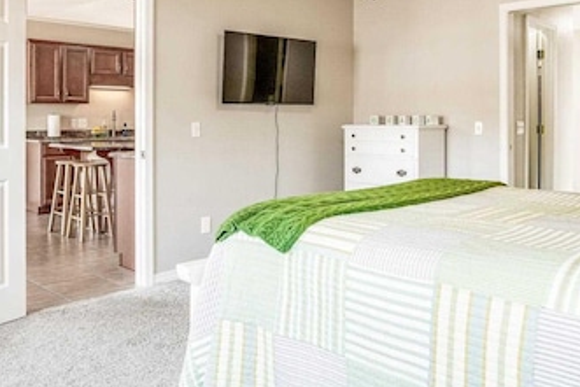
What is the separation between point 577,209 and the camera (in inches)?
92.5

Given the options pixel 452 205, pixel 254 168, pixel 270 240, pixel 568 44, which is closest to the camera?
pixel 270 240

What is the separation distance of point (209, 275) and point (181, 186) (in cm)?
232

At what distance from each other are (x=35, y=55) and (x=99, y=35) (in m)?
1.00

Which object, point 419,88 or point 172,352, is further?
point 419,88

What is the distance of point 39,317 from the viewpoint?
11.7 feet

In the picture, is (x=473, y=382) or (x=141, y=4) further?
(x=141, y=4)

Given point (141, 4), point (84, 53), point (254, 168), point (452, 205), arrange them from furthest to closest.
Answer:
point (84, 53), point (254, 168), point (141, 4), point (452, 205)

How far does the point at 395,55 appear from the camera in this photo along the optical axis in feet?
17.4

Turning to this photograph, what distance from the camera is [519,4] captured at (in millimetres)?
4413

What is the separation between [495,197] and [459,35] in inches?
99.9

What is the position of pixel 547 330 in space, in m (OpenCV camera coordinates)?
(0.61, 0.32, 1.38)

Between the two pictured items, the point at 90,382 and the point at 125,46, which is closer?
the point at 90,382

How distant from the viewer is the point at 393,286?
1.69 meters

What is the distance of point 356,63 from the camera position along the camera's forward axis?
5599mm

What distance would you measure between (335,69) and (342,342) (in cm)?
401

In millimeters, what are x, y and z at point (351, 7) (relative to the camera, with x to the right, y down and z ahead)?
(608, -1831, 5527)

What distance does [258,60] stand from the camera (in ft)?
15.3

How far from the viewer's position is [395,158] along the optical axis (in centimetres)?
482

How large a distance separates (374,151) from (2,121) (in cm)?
285

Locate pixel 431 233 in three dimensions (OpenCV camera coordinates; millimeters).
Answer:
(452, 123, 1839)

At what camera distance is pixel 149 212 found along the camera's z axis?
421 centimetres

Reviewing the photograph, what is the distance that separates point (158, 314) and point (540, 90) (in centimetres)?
399
